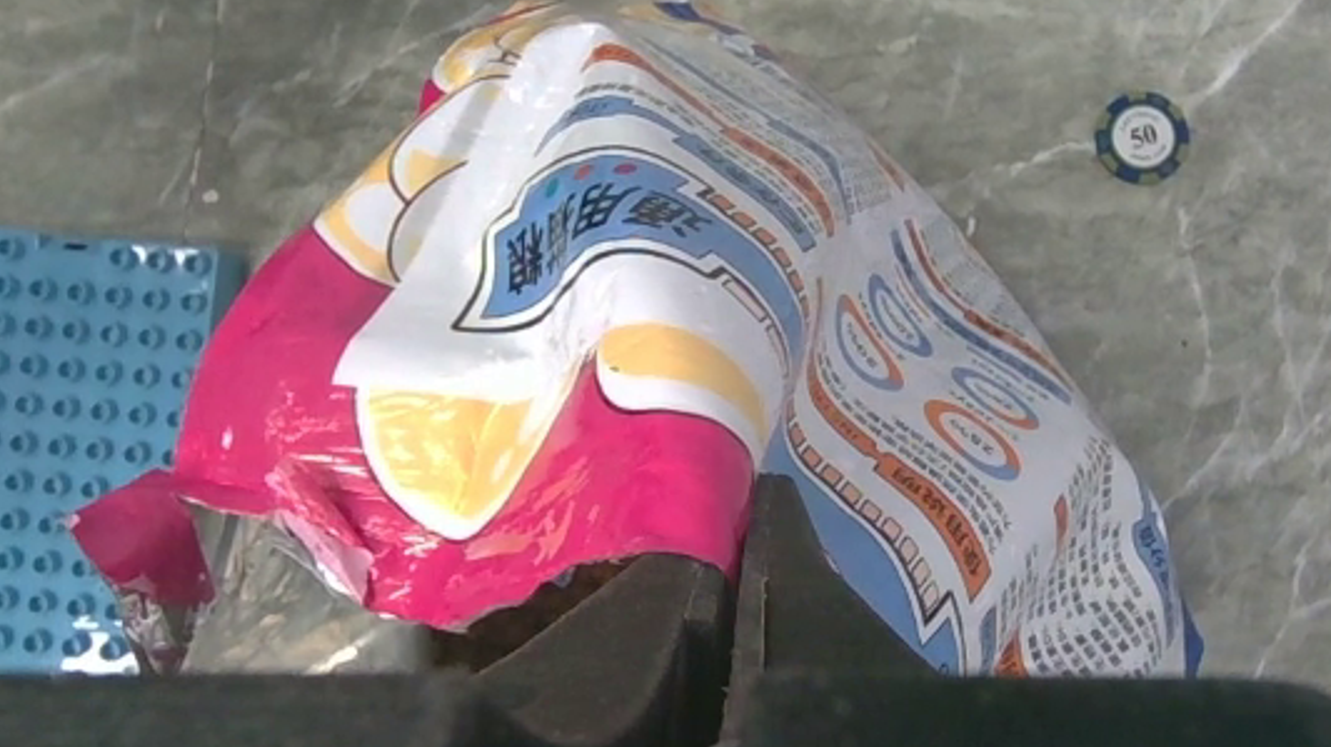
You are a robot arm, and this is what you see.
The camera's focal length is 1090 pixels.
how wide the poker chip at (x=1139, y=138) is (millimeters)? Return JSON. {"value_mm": 40}
